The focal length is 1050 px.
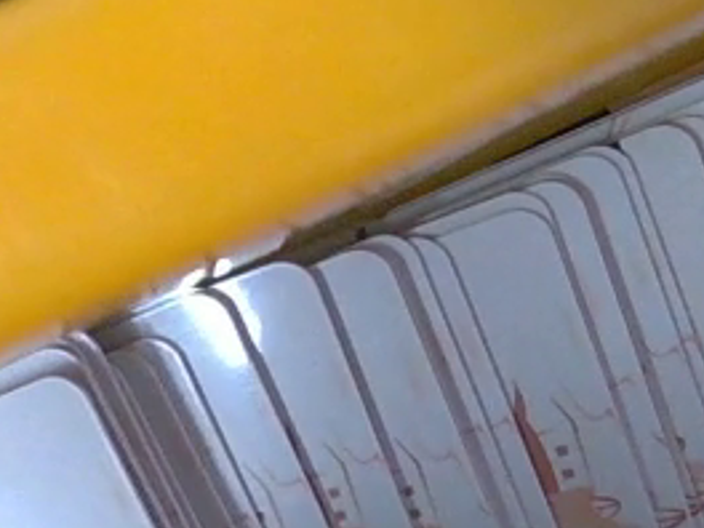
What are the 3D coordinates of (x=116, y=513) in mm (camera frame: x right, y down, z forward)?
(-20, 22, 87)

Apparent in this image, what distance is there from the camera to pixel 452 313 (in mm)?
91

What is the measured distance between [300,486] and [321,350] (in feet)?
0.039

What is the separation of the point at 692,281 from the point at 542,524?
24 mm

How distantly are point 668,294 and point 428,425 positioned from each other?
2.3cm

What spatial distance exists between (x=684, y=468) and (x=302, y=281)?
38 mm

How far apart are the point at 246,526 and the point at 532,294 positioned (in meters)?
0.031

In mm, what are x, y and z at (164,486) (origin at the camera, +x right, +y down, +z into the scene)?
(-16, 19, 88)

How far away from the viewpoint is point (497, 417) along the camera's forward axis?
0.303ft

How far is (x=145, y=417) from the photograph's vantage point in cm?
8.8

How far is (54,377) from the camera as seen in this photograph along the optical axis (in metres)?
0.086

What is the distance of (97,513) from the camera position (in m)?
0.087

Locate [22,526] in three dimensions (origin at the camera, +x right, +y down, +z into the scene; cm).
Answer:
(-2.9, 2.3, 8.6)

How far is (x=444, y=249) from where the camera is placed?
90 millimetres

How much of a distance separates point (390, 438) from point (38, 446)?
0.100 feet

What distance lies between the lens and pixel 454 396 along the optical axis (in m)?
0.091

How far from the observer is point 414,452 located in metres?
0.091

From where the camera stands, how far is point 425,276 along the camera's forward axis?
9.0 centimetres
